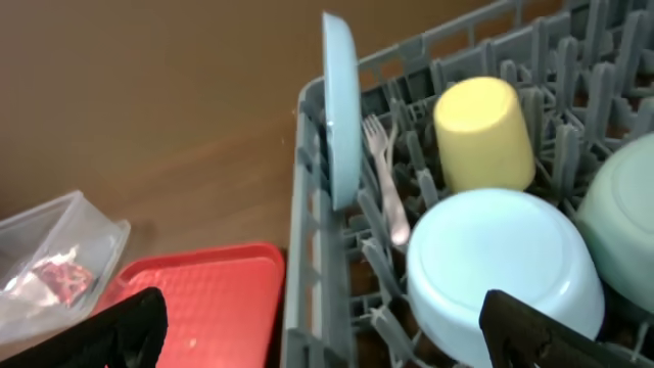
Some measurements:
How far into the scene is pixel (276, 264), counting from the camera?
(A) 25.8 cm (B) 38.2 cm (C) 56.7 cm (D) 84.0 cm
B
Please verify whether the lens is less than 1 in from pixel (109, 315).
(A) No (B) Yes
A
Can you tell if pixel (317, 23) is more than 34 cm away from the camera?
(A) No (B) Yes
B
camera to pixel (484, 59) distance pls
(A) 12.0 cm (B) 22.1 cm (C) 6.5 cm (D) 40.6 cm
D
